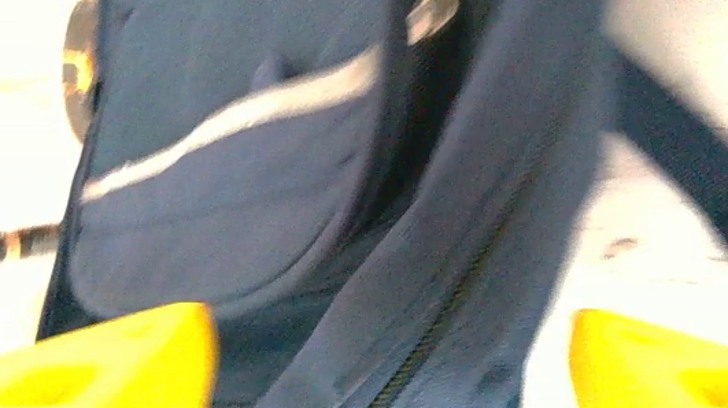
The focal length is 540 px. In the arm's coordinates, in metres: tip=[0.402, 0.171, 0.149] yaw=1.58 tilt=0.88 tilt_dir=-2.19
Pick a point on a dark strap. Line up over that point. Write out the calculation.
Dark strap: at (714, 190)
Spot straight below the gripper: (534, 283)
Error right in the picture ≈ 0.019 m
Error up in the picture ≈ 0.019 m
Picture right, in the arm's axes = (cos(yaw), sin(yaw)) = (cos(1.58), sin(1.58)) = (-0.009, 1.000)
Picture up, in the arm's axes = (-sin(yaw), cos(yaw)) = (-1.000, -0.009)
Move = error right × picture right + error up × picture up = 0.019 × (-0.009, 1.000) + 0.019 × (-1.000, -0.009) = (-0.019, 0.019) m
New position = tip + move = (0.402, 0.171) + (-0.019, 0.019) = (0.383, 0.190) m
Distance to move = √((-0.019)² + 0.019²) = 0.027 m
Lined up before moving (within 0.02 m)? 0.027 ≥ 0.02, so no
